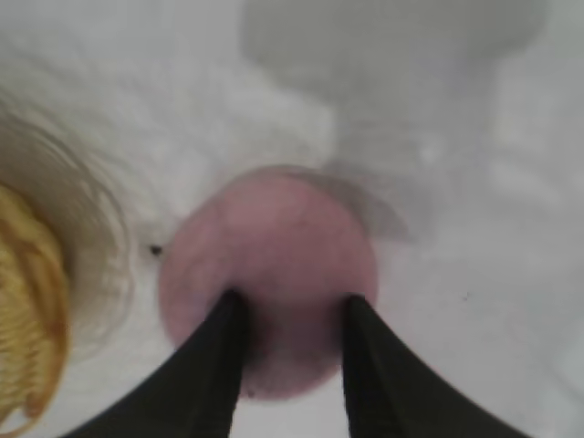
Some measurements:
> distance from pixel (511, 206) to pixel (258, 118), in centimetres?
7.4 centimetres.
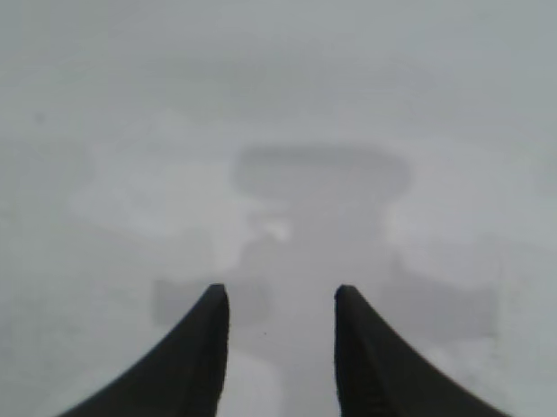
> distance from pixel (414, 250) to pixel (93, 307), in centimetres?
15.7 centimetres.
